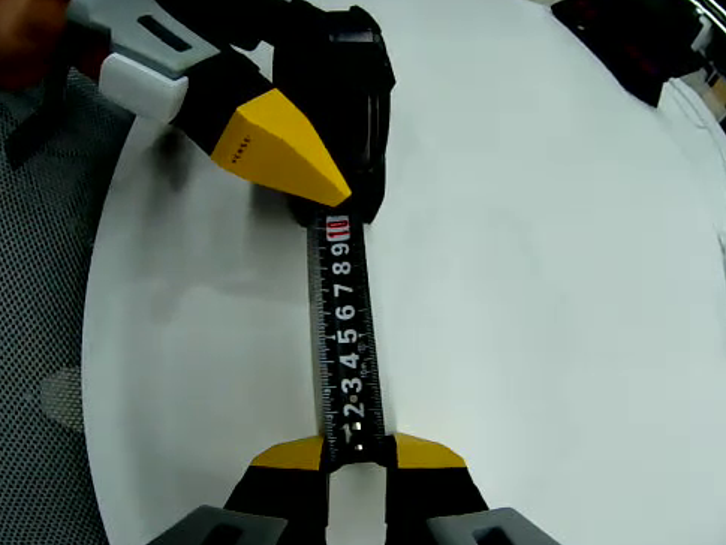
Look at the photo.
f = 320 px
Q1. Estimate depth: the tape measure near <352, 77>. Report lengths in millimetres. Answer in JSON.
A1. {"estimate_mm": 98}

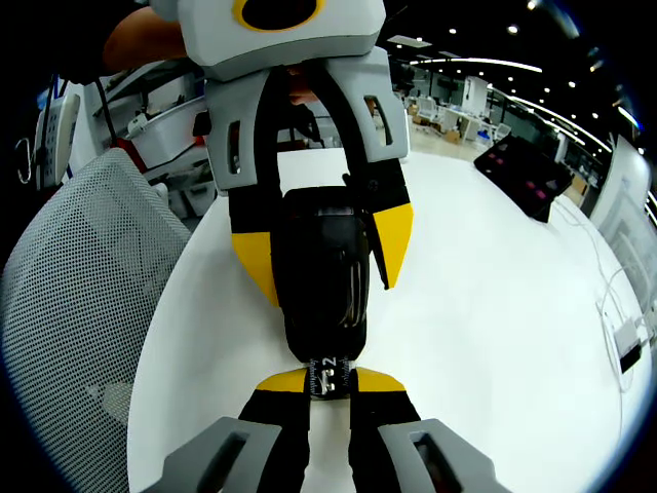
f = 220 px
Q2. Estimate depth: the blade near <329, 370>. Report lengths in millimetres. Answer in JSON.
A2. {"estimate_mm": 110}

